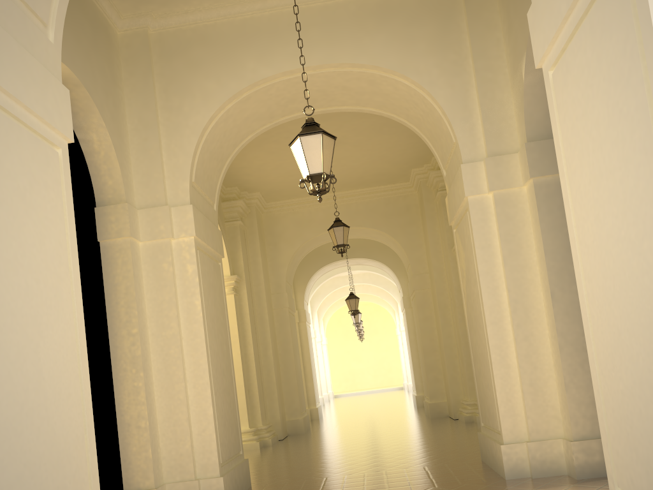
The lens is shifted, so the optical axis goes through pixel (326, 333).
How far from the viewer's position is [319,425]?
17437mm

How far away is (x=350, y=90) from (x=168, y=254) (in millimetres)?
3553

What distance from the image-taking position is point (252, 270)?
14982 millimetres

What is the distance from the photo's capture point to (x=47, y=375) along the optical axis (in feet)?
11.9

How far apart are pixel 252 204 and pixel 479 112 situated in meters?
8.82

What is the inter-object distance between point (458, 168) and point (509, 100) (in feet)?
3.28

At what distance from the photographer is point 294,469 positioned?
959cm

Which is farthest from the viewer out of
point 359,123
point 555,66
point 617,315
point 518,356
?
point 359,123

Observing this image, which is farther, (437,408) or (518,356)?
(437,408)

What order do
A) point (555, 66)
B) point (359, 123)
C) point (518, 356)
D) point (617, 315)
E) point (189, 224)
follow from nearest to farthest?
point (617, 315), point (555, 66), point (518, 356), point (189, 224), point (359, 123)

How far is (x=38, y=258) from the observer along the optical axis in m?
3.70

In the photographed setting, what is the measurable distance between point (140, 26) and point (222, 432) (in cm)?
557

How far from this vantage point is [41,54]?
13.4 ft

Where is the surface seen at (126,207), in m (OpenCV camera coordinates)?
(-2.51, -1.60, 7.02)

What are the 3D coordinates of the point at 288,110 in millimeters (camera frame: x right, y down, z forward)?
(-576, -3401, 8481)

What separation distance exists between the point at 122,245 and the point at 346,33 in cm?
405

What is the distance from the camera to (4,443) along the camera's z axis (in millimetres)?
3127

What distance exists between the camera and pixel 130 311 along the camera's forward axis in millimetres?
6975

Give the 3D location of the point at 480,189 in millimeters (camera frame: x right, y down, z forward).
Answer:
(1957, -1842, 7098)

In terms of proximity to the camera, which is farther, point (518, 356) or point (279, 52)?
point (279, 52)

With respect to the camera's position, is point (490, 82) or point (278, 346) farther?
point (278, 346)

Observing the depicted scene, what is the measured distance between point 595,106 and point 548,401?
4.26 meters

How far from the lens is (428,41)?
731 centimetres
